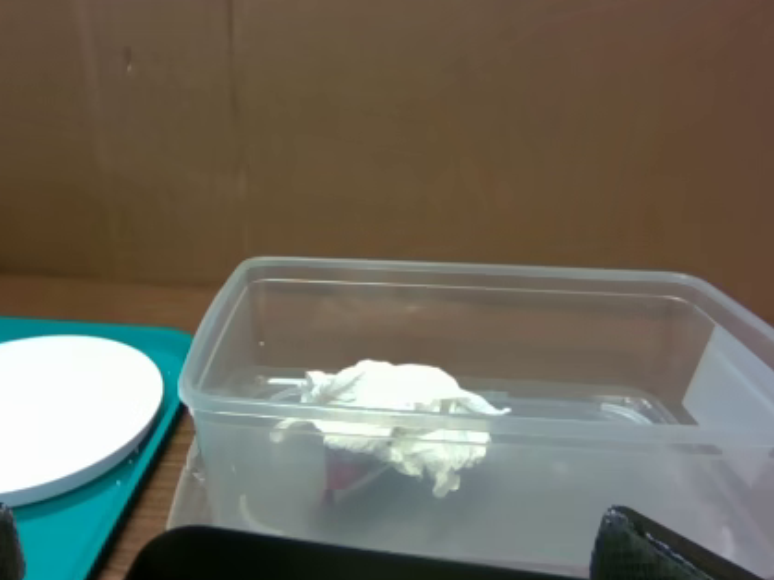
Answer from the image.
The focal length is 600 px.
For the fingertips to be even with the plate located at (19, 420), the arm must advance eleven inches.
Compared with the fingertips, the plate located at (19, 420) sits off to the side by eight inches left.
